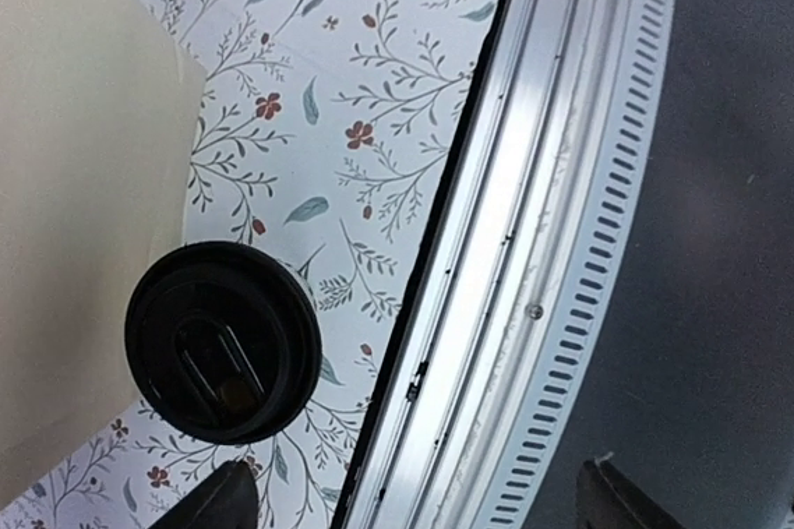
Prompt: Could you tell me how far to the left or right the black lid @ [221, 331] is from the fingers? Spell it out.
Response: Left: eight centimetres.

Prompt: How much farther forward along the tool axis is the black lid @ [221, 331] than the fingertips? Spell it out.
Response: Eight centimetres.

